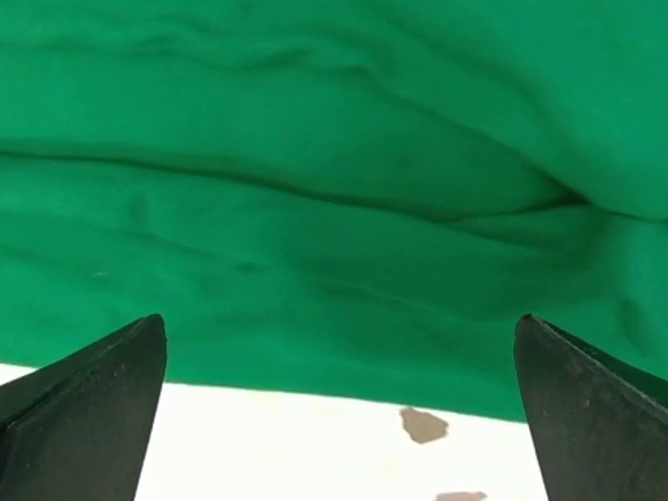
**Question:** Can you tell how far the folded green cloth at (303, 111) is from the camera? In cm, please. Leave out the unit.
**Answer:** 18.6

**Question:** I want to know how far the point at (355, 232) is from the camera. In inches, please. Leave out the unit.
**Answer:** 7.8

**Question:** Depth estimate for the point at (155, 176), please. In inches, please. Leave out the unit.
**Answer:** 7.8

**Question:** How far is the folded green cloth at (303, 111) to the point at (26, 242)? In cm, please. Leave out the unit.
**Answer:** 10.9

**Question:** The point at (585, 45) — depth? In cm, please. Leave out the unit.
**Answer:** 16.9

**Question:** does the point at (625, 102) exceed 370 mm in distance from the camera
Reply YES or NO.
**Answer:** NO.

